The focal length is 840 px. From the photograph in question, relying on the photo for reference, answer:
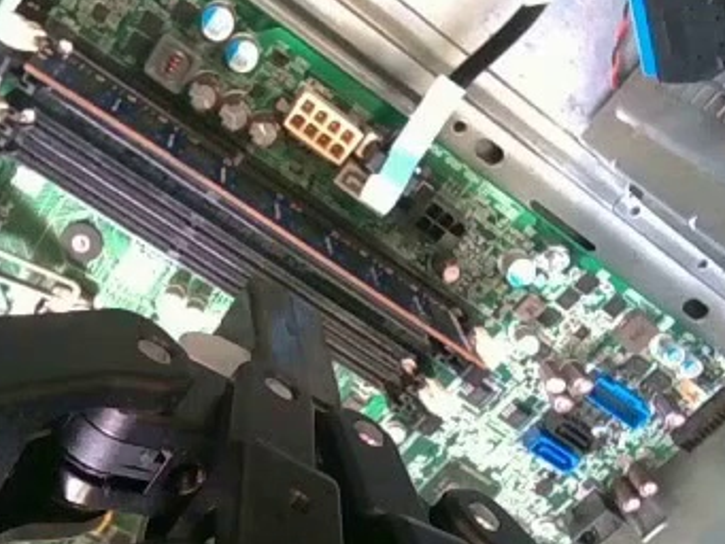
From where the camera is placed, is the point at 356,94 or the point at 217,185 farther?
the point at 356,94

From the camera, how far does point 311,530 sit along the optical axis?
0.087m

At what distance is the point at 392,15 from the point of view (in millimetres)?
235

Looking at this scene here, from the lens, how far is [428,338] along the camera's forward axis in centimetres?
25.1

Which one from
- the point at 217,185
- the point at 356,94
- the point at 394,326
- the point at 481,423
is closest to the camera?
the point at 217,185

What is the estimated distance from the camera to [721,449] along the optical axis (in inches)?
10.83

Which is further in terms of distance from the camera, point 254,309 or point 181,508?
point 254,309

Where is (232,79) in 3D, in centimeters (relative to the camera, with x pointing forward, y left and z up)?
(21.9, 3.4, 4.9)

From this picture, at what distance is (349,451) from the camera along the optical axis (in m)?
0.117

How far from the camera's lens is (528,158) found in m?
0.251

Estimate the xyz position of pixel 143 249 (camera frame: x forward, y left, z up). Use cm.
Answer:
(23.7, 6.3, 0.7)

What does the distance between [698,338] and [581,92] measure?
83 mm

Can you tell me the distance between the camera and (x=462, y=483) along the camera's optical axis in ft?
0.916

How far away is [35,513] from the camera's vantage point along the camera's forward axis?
96 millimetres

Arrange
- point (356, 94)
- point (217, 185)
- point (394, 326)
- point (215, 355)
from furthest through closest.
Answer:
point (394, 326) > point (356, 94) > point (217, 185) > point (215, 355)

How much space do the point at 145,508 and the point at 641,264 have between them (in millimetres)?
198

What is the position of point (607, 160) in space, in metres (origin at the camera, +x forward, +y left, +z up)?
(0.231, -0.062, 0.028)

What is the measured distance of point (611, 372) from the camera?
26.9 cm

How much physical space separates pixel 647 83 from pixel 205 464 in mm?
171

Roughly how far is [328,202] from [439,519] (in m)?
0.131

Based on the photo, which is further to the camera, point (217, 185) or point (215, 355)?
point (217, 185)

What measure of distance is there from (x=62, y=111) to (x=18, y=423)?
0.145m

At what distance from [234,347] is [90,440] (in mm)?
40
